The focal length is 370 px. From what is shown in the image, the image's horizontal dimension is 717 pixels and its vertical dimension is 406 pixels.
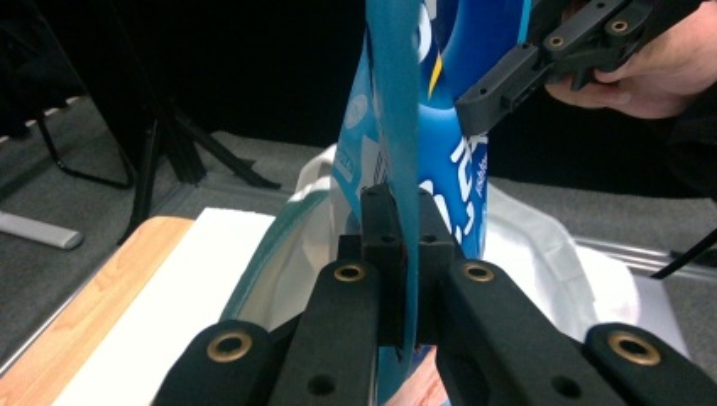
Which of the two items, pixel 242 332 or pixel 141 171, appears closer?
pixel 242 332

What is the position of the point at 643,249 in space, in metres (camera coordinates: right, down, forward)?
(0.901, 0.146, 1.152)

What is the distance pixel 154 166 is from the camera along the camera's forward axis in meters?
1.298

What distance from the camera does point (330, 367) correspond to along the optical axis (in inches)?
2.05

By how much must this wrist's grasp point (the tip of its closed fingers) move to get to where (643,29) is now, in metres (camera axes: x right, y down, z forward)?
(0.106, -0.078, 0.035)

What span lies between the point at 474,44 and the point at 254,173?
4.351ft

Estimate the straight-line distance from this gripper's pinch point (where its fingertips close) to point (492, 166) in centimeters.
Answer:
124.8

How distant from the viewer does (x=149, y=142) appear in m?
1.266

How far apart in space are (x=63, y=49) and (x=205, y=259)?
40.14 inches

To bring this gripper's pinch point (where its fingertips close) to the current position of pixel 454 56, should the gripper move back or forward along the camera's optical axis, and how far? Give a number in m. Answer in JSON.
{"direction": "forward", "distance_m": 0.041}

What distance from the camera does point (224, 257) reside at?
0.402m

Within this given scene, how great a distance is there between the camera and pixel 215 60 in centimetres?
124.4

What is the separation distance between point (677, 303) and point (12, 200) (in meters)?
2.315

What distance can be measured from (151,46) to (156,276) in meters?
1.024

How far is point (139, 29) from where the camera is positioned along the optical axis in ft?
3.541

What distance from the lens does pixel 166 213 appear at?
1334mm

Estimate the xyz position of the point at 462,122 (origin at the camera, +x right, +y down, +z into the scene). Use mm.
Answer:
(44, -34, 154)

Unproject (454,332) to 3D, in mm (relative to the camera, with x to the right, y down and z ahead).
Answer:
(19, 26, 73)

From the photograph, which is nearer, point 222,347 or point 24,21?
point 222,347

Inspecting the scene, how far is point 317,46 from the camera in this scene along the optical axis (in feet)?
3.794

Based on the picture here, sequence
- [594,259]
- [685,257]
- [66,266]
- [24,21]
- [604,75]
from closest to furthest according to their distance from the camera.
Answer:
1. [604,75]
2. [594,259]
3. [685,257]
4. [66,266]
5. [24,21]

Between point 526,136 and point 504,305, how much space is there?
3.993 ft

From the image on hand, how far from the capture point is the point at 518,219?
0.951 feet

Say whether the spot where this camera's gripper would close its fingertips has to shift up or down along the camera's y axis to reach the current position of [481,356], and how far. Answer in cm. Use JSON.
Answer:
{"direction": "down", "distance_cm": 1.7}

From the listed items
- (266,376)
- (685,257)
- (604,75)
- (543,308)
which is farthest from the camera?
(685,257)

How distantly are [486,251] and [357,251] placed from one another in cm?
23.2
